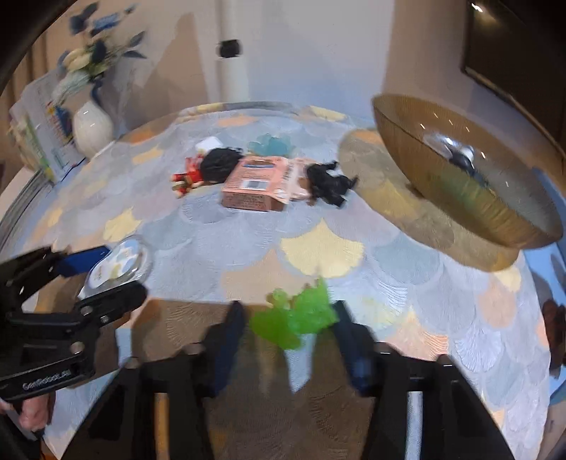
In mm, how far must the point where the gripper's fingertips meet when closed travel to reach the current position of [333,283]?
33

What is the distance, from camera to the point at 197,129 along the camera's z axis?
24.9 centimetres

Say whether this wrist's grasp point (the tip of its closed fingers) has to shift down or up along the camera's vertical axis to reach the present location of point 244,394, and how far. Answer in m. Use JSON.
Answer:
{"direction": "down", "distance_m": 0.039}

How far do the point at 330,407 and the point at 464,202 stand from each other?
0.150 metres

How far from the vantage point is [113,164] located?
249mm

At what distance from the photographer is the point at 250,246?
0.150m

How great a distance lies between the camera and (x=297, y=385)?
97mm

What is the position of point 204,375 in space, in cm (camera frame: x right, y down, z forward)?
(-3.0, 4.6, 6.6)

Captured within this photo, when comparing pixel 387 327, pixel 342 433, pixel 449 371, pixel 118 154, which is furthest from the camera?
pixel 118 154

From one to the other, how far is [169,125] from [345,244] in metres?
0.346

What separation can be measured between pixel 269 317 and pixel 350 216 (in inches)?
3.97

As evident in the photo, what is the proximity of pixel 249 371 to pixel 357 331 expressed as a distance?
0.197ft

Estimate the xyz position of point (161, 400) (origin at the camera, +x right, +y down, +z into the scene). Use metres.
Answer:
(-0.069, 0.083, 0.086)

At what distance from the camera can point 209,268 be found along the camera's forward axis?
14.0 centimetres

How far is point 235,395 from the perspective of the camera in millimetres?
94

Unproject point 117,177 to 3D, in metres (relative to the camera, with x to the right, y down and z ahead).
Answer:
(-0.230, -0.100, 0.222)

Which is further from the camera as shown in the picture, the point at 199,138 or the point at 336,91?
the point at 336,91

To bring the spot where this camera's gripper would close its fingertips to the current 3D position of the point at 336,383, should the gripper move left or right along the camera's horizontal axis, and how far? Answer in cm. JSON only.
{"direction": "right", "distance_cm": 2.5}

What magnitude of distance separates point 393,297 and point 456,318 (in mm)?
53

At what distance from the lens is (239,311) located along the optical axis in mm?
106

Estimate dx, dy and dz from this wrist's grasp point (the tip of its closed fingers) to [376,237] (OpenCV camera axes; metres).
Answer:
(0.066, -0.046, 0.021)

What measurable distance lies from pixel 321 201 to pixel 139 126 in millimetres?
519

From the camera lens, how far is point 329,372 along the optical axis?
0.332 feet

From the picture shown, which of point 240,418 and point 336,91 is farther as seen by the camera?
point 336,91

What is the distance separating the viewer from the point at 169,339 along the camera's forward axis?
111mm

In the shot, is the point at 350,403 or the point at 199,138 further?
the point at 199,138

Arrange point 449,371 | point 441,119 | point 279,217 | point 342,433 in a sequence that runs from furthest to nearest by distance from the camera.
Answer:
point 441,119 > point 279,217 > point 342,433 > point 449,371
